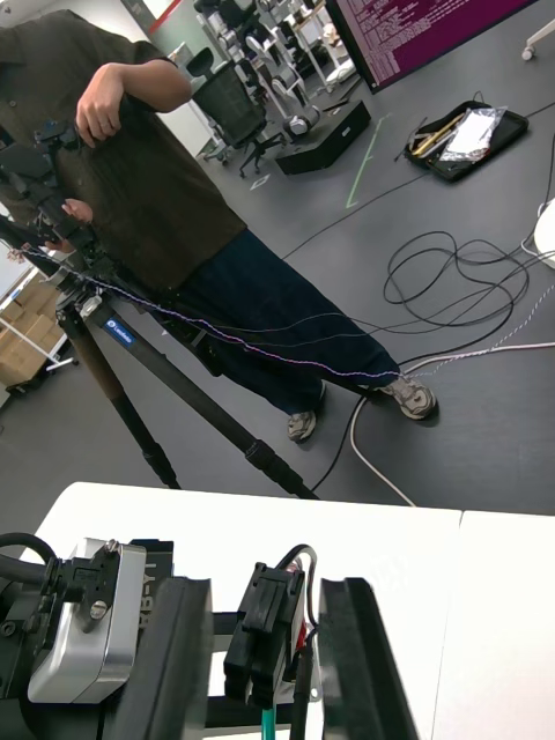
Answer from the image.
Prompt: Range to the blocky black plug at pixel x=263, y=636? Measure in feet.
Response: 0.3

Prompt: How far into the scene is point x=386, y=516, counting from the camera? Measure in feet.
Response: 1.6

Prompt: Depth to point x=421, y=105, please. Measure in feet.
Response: 9.9

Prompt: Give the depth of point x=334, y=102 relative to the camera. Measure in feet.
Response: 12.3

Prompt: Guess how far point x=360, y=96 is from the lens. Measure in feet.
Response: 12.1

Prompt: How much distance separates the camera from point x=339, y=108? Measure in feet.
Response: 11.6

